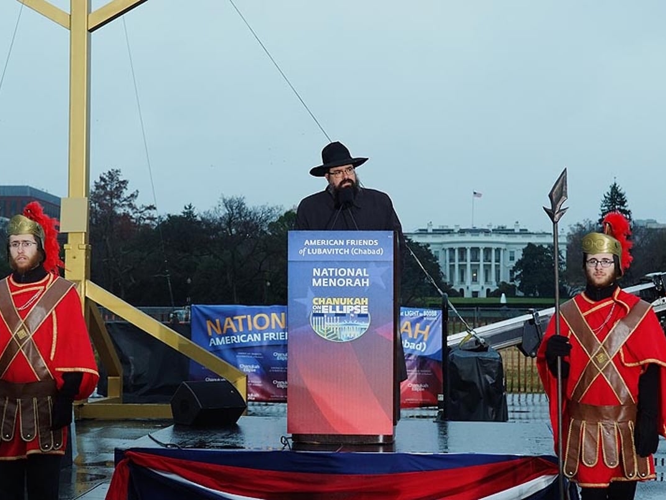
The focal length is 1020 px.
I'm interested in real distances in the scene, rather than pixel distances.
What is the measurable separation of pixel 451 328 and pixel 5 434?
22730mm

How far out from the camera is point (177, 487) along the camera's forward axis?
5609 mm

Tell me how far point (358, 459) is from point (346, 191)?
5.01ft

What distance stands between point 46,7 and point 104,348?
3.80 m

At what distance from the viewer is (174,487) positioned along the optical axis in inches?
222

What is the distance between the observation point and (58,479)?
5204 millimetres

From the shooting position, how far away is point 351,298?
5.34 m

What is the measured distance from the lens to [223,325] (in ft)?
48.3

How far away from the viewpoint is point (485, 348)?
12.2 meters

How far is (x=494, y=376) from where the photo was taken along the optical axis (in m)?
11.3

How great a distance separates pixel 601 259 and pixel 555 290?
0.32 meters

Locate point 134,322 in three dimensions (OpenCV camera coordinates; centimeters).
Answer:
(-203, 73, 1037)

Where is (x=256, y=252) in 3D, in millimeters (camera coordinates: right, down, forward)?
(-2841, 82, 37987)

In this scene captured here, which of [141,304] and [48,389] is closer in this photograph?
[48,389]

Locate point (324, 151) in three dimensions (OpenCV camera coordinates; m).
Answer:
(-0.05, -0.57, 5.90)

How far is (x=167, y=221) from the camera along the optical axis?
140 feet

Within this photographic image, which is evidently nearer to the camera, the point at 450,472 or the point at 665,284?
the point at 450,472

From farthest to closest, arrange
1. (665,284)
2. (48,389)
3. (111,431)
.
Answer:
1. (665,284)
2. (111,431)
3. (48,389)

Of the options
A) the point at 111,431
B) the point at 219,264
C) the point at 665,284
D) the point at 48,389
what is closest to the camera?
the point at 48,389

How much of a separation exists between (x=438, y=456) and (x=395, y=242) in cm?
116

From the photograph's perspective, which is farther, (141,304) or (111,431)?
(141,304)

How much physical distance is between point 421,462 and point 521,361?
66.1 ft

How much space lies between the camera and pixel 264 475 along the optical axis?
542cm
